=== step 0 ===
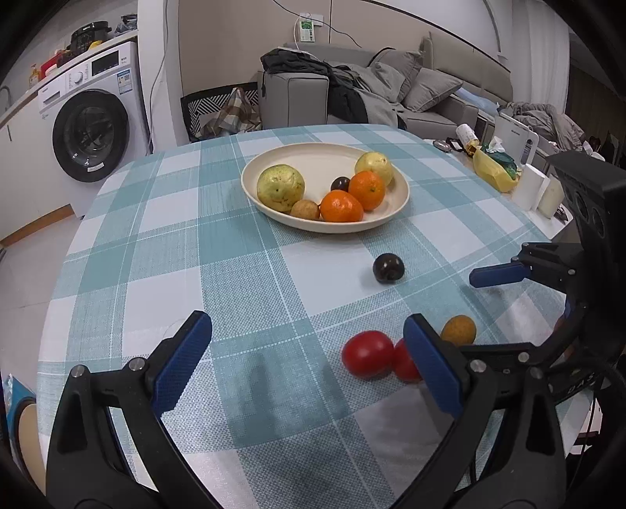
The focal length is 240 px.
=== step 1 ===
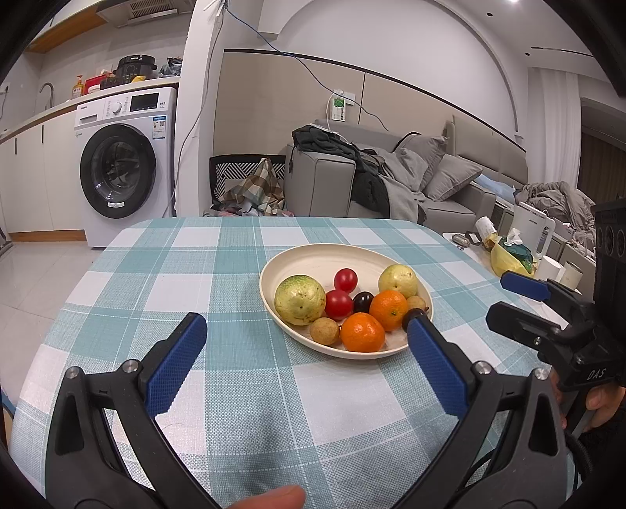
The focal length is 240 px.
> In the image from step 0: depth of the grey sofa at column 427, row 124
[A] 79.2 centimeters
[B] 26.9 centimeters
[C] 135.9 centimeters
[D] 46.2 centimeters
[C] 135.9 centimeters
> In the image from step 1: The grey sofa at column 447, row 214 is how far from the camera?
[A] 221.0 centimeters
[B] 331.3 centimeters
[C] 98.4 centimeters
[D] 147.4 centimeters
[D] 147.4 centimeters
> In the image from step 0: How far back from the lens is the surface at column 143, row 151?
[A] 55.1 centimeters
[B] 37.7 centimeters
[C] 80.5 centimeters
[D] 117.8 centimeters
[D] 117.8 centimeters
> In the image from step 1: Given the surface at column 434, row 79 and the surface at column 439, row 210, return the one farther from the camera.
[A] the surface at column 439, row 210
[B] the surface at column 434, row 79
[B] the surface at column 434, row 79
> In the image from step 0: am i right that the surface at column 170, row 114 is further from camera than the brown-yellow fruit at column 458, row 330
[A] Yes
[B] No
[A] Yes
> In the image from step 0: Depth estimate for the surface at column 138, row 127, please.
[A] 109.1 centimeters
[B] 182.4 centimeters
[A] 109.1 centimeters
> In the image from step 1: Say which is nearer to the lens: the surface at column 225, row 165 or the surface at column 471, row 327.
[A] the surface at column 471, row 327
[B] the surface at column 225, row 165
[A] the surface at column 471, row 327
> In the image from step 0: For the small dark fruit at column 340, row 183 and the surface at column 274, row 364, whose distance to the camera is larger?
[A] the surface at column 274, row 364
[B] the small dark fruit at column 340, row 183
[B] the small dark fruit at column 340, row 183
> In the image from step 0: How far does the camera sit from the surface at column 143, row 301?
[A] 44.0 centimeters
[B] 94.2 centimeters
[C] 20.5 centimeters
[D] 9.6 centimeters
[C] 20.5 centimeters
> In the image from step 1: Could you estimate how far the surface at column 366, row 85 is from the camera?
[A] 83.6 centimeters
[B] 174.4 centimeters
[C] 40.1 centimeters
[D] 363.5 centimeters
[B] 174.4 centimeters
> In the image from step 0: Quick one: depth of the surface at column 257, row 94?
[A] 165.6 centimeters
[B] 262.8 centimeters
[A] 165.6 centimeters
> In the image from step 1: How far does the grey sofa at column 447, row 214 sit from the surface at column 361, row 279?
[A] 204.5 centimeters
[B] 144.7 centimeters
[B] 144.7 centimeters
